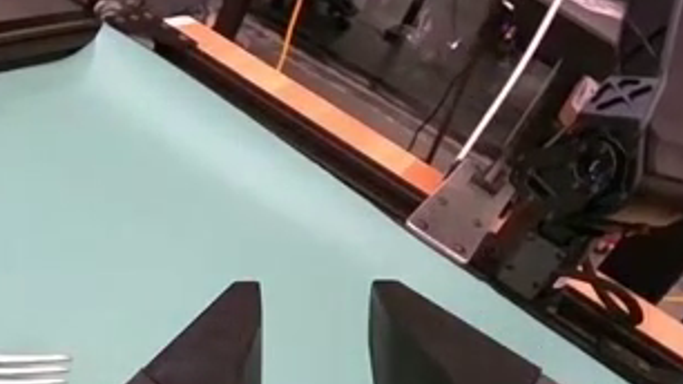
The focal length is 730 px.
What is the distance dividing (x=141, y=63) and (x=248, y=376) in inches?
20.11

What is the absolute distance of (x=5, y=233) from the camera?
13.71 inches

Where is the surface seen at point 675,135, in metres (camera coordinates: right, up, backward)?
(0.192, 0.034, -0.449)

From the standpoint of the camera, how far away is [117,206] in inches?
16.13

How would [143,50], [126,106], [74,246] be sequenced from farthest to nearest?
[143,50], [126,106], [74,246]

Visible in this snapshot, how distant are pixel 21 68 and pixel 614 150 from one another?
1.289 ft

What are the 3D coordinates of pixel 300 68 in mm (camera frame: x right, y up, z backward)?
(-206, 580, -3381)

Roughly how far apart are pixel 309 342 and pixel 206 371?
32.5cm

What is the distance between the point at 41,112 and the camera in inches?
17.83

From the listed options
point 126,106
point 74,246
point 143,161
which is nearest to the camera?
point 74,246

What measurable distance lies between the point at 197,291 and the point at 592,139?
25.7 cm

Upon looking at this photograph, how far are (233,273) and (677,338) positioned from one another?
0.343 meters

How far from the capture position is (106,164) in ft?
1.439

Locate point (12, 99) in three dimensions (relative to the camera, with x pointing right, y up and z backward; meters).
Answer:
(-0.216, 0.061, -0.449)

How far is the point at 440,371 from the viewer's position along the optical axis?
0.256 feet

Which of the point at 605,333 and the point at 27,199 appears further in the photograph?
the point at 605,333

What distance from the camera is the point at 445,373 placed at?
7.7 cm

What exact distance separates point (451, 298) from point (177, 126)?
225 millimetres

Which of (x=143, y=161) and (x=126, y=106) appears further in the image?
(x=126, y=106)

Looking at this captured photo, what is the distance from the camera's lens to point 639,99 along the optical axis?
45.5 cm

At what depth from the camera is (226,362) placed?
76 mm

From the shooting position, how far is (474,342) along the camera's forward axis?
0.279 ft
